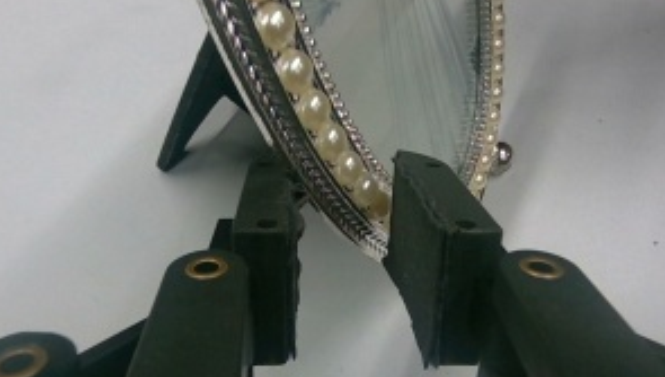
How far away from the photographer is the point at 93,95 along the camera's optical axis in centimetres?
22.4

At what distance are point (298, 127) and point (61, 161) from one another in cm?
14.9

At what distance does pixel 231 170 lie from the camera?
0.195 metres

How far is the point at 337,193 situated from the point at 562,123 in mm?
144

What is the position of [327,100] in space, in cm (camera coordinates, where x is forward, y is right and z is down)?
(9.7, -0.1, -1.7)

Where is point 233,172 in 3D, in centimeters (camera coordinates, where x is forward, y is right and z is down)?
(19.5, -4.0, -0.6)

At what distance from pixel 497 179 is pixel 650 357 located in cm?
13.5

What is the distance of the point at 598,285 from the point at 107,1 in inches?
10.90

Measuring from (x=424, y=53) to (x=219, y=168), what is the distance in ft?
0.316

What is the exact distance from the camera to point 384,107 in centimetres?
12.4

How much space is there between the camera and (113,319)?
0.513 ft

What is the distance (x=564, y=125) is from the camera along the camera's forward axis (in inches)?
8.16

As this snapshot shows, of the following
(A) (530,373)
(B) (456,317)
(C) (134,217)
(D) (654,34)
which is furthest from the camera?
(D) (654,34)

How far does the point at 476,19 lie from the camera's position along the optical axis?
162 millimetres

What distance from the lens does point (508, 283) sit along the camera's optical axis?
0.244 feet

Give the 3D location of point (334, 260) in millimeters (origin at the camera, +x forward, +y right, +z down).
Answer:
(170, 1, 25)

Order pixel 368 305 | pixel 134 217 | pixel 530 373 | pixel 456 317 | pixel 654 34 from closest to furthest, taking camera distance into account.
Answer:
pixel 530 373
pixel 456 317
pixel 368 305
pixel 134 217
pixel 654 34

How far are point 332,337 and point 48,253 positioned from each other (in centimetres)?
10.8

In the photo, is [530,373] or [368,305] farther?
[368,305]

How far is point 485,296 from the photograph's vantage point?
0.083 m

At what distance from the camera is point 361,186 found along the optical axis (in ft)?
0.345

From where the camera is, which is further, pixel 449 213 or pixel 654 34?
pixel 654 34

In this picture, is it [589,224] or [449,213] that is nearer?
[449,213]
